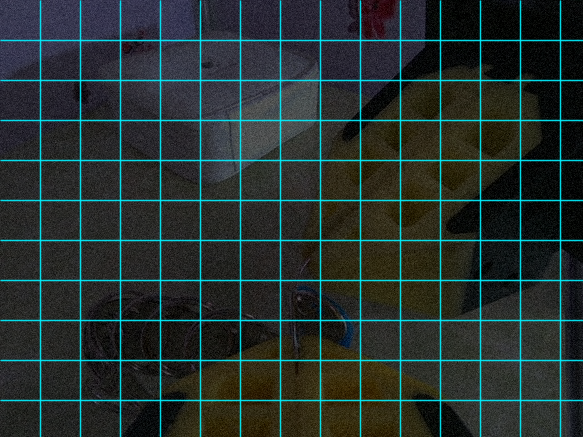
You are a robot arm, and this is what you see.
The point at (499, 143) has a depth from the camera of 3.3 in.
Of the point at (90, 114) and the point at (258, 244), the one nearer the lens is the point at (258, 244).
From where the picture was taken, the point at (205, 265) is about 14.6 in away.
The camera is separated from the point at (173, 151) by 17.6 in.
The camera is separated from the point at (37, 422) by 10.3 in.
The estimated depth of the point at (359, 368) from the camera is 2.9 in.
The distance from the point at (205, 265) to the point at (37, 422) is 7.0 in.
